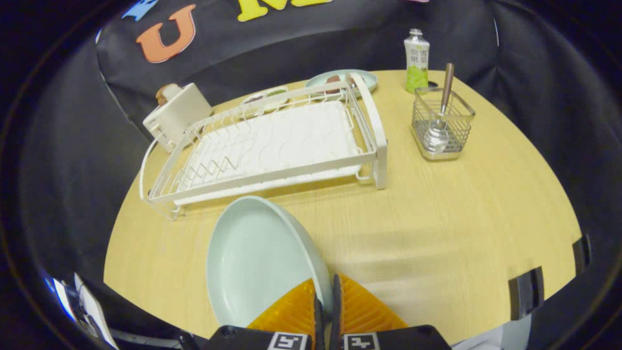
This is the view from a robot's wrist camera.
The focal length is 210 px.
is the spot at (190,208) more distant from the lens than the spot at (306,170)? Yes
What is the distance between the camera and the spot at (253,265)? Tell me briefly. 196 mm or so.
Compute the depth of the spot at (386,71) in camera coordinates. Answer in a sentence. The camera is 637 mm from the spot at (386,71).
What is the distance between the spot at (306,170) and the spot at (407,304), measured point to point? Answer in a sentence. My estimate is 212 mm.
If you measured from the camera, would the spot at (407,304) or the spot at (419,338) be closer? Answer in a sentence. The spot at (419,338) sits closer.
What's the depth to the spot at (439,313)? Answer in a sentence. The camera is 133 mm from the spot at (439,313).
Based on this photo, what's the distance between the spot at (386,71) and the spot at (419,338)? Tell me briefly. Somewhere around 823 mm.
